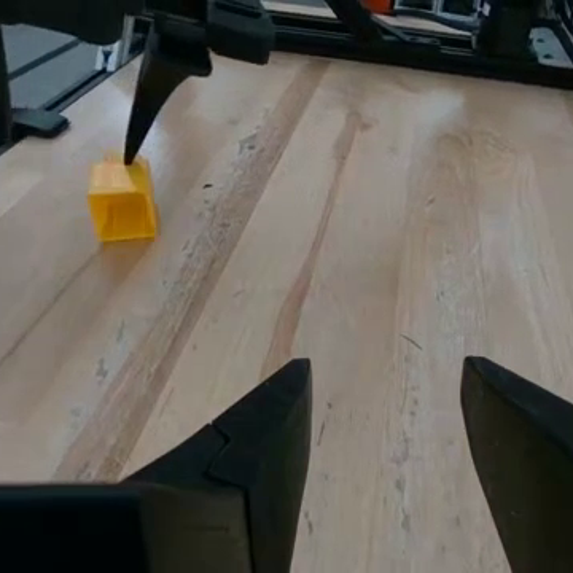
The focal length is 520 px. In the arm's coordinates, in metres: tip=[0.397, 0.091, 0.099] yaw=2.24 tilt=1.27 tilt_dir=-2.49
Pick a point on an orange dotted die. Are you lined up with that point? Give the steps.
Orange dotted die: pixel (121, 204)
Going straight down, the gripper lands: below the image
Offset right in the image: about -0.125 m
Offset up in the image: about 0.173 m
Image right, in the arm's axes = (cos(yaw), sin(yaw)) = (cos(2.24), sin(2.24)) = (-0.620, 0.784)
Image up, in the arm's axes = (-sin(yaw), cos(yaw)) = (-0.784, -0.620)
Move = offset right * image right + offset up * image up = -0.125 * (-0.620, 0.784) + 0.173 * (-0.784, -0.620) = (-0.058, -0.205) m
New position = tip + move = (0.397, 0.091) + (-0.058, -0.205) = (0.339, -0.114) m
Length of the move = sqrt((-0.058)^2 + (-0.205)^2) = 0.213 m
Lined up (within 0.02 m)? 0.213 >= 0.02, so no
